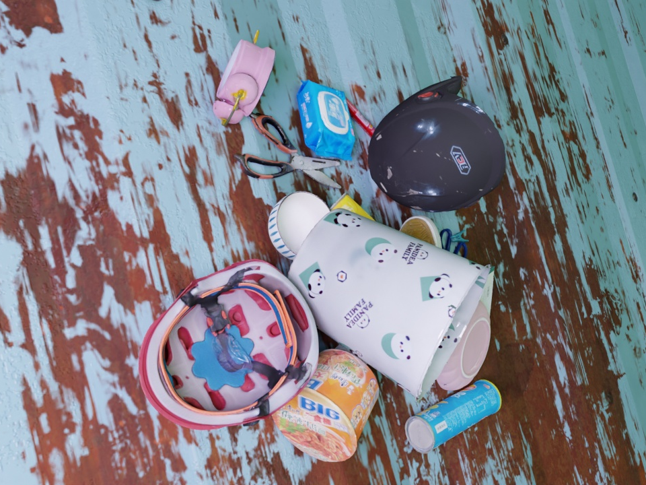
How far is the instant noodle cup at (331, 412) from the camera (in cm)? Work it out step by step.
Opposite edges: (366, 363), (299, 449)
Actual size across the view ~ 16.9 cm
Apparent size = sqrt((366 - 299)**2 + (449 - 363)**2) = 109 px
Focal length ~ 620 px
Distance = focal length * actual size / apparent size = 620 * 16.9 / 109 = 96.1 cm
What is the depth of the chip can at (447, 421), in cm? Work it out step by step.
Opposite edges: (408, 440), (498, 390)
Actual size across the view ~ 19.7 cm
Apparent size = sqrt((498 - 408)**2 + (440 - 390)**2) = 103 px
Distance = focal length * actual size / apparent size = 620 * 19.7 / 103 = 118.6 cm
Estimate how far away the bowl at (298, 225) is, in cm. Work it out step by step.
Opposite edges: (317, 195), (276, 249)
Actual size across the view ~ 11.2 cm
Apparent size = sqrt((317 - 276)**2 + (249 - 195)**2) = 68 px
Distance = focal length * actual size / apparent size = 620 * 11.2 / 68 = 102.1 cm
